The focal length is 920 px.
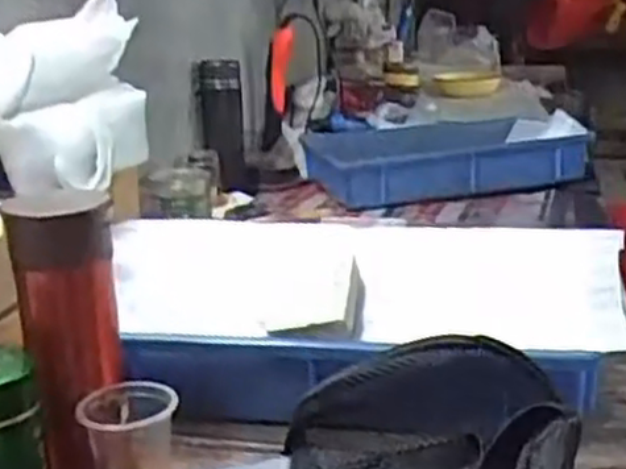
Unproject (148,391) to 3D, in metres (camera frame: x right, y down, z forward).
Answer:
(-0.115, 0.110, 0.648)

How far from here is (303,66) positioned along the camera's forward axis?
5.285 ft

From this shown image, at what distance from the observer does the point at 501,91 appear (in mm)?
2275

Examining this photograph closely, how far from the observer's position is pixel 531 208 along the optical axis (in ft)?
4.375

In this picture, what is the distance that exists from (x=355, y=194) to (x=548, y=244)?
0.568 m

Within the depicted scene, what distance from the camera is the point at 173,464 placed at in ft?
2.197

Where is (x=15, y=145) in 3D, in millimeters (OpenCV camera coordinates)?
(-247, -74, 778)

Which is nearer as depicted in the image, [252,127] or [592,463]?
[592,463]

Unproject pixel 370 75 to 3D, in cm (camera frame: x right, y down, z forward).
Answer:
(12.6, -34.5, 201.6)

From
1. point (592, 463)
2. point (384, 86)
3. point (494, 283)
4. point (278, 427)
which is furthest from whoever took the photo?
point (384, 86)

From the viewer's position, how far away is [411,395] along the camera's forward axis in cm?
58.7

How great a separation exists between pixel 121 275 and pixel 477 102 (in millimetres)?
1607

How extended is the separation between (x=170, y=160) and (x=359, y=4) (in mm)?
831

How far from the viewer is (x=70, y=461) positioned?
0.666 metres

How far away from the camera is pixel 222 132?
137.2cm

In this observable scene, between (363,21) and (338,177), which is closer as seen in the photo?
(338,177)

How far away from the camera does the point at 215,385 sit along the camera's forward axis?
720 millimetres

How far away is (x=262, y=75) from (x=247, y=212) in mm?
335

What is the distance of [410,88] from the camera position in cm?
200.4

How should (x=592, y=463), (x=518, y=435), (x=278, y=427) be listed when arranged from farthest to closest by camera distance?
1. (x=278, y=427)
2. (x=592, y=463)
3. (x=518, y=435)

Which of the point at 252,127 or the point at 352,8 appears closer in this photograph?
the point at 252,127

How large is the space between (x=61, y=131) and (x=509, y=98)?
5.429ft

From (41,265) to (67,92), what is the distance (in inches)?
10.67
